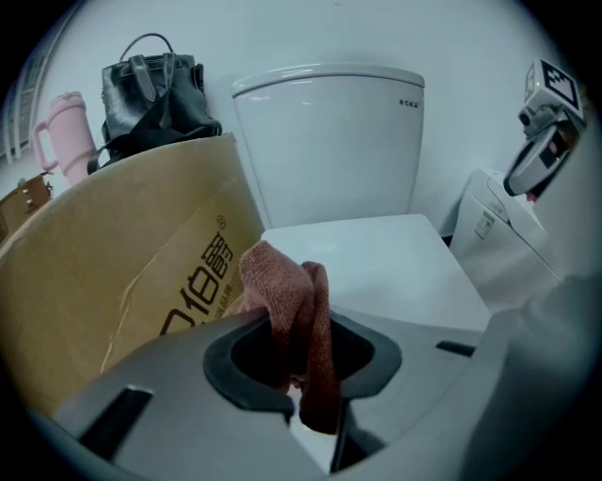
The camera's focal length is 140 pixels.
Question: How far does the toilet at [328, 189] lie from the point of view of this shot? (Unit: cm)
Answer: 26.8

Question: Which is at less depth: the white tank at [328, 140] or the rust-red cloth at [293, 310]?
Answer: rust-red cloth

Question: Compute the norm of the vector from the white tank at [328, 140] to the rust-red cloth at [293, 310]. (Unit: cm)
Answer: 25.5

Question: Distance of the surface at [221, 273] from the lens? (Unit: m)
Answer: 0.272

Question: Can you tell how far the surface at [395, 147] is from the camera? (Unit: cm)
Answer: 20.9

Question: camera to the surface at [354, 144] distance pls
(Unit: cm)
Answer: 21.3

